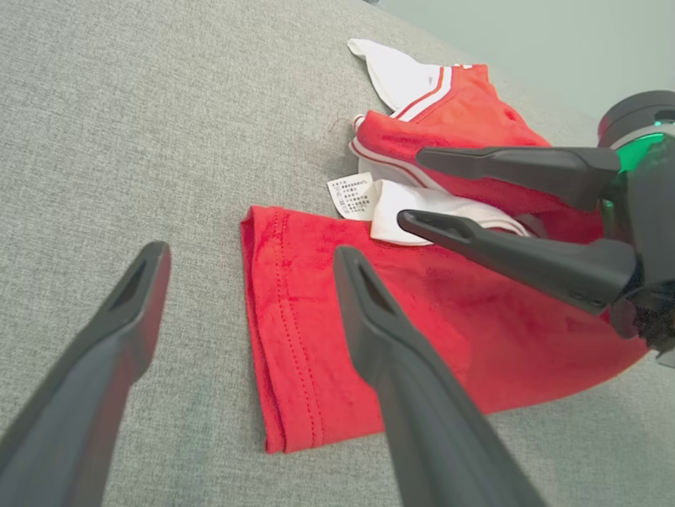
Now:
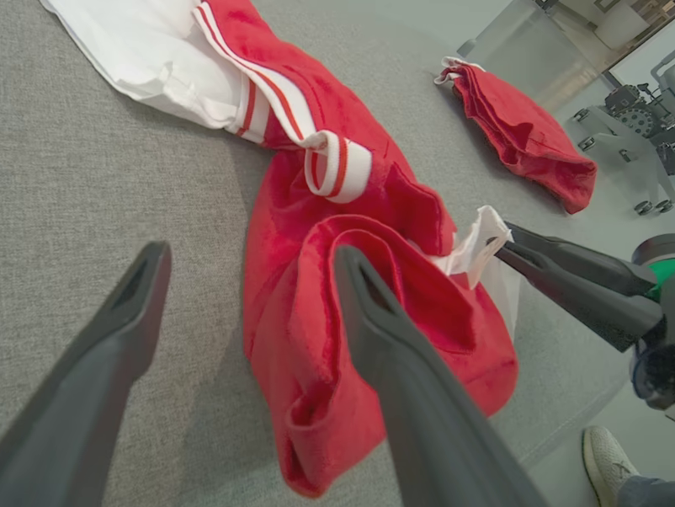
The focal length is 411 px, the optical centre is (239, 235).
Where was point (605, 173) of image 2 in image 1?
out of view
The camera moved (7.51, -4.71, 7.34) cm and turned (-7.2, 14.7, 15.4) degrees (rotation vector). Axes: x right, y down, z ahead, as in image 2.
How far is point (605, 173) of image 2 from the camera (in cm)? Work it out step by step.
Same point in image 1: out of view, so can't triangulate
Depth ≈ 175.1 cm
